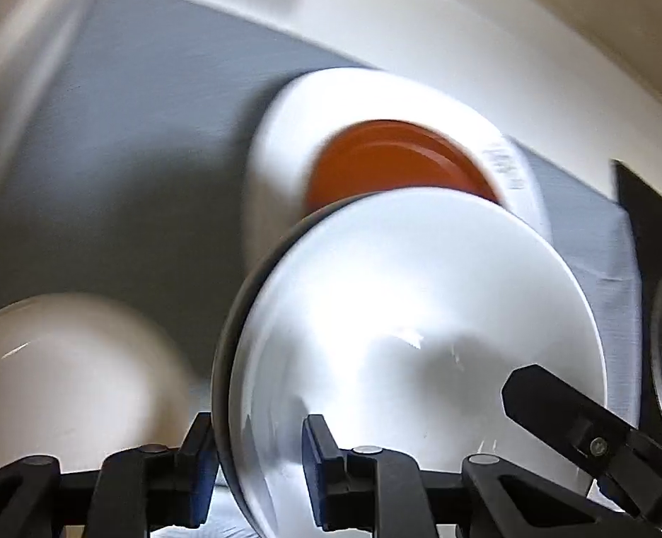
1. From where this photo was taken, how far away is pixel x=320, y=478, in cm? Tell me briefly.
Pixel x=320, y=478 appears at a camera distance of 10.6 cm.
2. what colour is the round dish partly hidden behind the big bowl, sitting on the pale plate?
reddish brown
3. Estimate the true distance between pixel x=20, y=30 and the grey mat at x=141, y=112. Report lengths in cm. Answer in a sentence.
Pixel x=20, y=30 and the grey mat at x=141, y=112 sit about 9.2 cm from each other.
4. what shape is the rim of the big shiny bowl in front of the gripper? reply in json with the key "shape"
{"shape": "round"}
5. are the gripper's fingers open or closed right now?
the gripper is open, with a clear gap between its fingers.
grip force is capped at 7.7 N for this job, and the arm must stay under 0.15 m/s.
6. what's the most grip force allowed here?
the grip force is capped at 7.7 N.
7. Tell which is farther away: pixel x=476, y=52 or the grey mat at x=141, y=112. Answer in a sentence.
Seen from the camera, of pixel x=476, y=52 and the grey mat at x=141, y=112 the further one is pixel x=476, y=52.
